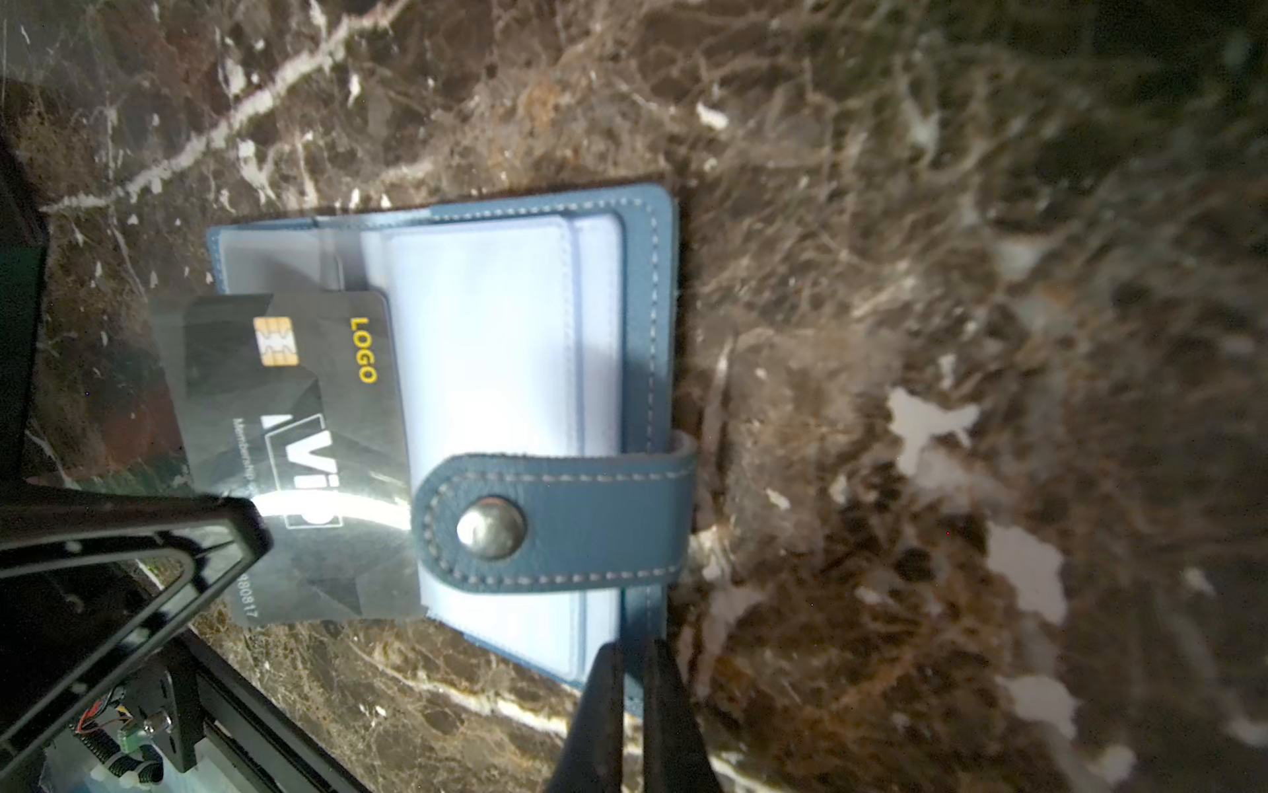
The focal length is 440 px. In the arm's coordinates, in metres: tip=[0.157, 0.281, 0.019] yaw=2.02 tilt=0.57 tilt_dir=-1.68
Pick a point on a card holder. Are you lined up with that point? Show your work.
Card holder: at (605, 510)
Spot straight below the gripper: (630, 658)
Gap right in the image ~ 0.006 m (as if seen from straight overhead; perspective puts the point's pixel left of the landing spot)
Gap up in the image ~ 0.039 m
Image right, in the arm's axes = (cos(yaw), sin(yaw)) = (cos(2.02), sin(2.02)) = (-0.434, 0.901)
Image up, in the arm's axes = (-sin(yaw), cos(yaw)) = (-0.901, -0.434)
Move = gap right * image right + gap up * image up = 0.006 * (-0.434, 0.901) + 0.039 * (-0.901, -0.434) = (-0.038, -0.012) m
Target = tip + move = (0.157, 0.281) + (-0.038, -0.012) = (0.119, 0.269) m
Distance to move = sqrt((-0.038)**2 + (-0.012)**2) = 0.040 m
Lined up (within 0.02 m)? 0.040 >= 0.02, so no
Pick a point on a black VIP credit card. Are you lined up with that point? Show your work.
Black VIP credit card: at (279, 367)
Spot straight below the gripper: (630, 658)
Gap right in the image ~ -0.087 m
Gap up in the image ~ 0.056 m
Image right, in the arm's axes = (cos(yaw), sin(yaw)) = (cos(2.02), sin(2.02)) = (-0.434, 0.901)
Image up, in the arm's axes = (-sin(yaw), cos(yaw)) = (-0.901, -0.434)
Move = gap right * image right + gap up * image up = -0.087 * (-0.434, 0.901) + 0.056 * (-0.901, -0.434) = (-0.013, -0.103) m
Target = tip + move = (0.157, 0.281) + (-0.013, -0.103) = (0.144, 0.178) m
Distance to move = sqrt((-0.013)**2 + (-0.103)**2) = 0.104 m
Lined up (within 0.02 m)? 0.104 >= 0.02, so no
